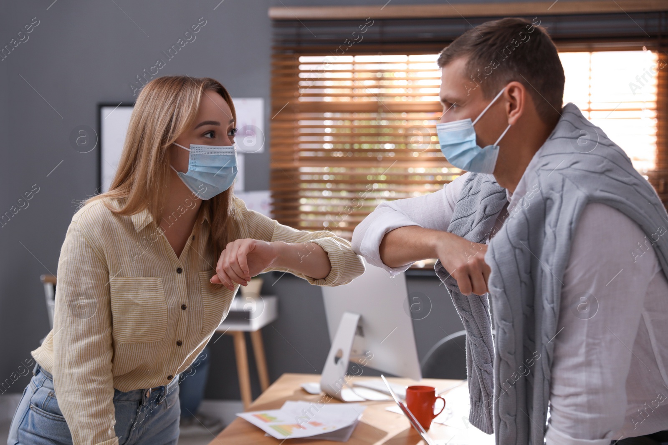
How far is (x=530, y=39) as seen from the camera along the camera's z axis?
101 centimetres

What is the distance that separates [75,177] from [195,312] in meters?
2.94

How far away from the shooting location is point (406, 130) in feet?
11.5

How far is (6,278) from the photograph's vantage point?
3.75m

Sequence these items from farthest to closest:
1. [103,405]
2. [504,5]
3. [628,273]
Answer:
[504,5]
[103,405]
[628,273]

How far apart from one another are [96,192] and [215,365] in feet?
4.74

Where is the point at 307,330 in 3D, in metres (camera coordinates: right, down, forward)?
(-0.18, 0.73, 3.60)

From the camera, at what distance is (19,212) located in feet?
12.5

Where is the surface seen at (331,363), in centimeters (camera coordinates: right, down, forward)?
(-1, 46, 175)

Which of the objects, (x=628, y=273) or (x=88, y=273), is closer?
(x=628, y=273)

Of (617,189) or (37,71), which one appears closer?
(617,189)

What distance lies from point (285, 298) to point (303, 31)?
1803 millimetres

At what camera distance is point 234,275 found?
4.11ft

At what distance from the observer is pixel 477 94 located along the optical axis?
1.04 metres

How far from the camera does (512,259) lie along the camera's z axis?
0.87 metres

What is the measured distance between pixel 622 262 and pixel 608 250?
26mm

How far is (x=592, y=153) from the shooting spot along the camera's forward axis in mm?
883

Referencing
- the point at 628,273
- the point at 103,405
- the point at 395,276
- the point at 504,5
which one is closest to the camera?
the point at 628,273

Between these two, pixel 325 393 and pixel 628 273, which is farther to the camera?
pixel 325 393

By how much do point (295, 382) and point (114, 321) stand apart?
857 millimetres

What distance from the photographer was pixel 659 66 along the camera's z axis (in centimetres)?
332

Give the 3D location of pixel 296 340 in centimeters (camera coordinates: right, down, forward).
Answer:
(-26, 80, 361)

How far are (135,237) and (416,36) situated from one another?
9.15 feet
